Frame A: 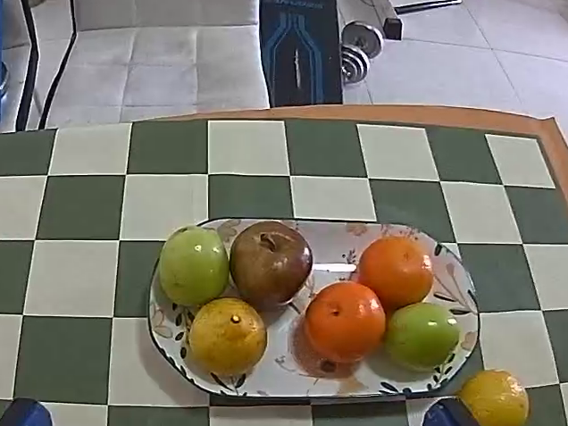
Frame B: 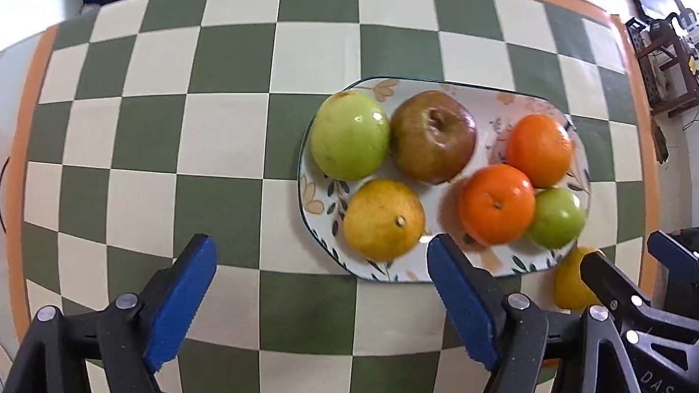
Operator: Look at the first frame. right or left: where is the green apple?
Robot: left
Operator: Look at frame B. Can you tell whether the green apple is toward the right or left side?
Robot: right
